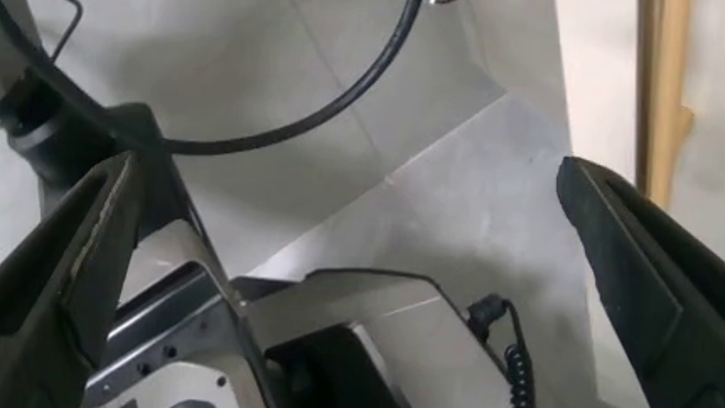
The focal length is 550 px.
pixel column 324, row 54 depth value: 0.786 metres
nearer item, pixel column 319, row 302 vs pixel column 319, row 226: pixel column 319, row 302
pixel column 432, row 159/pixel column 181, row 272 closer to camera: pixel column 181, row 272
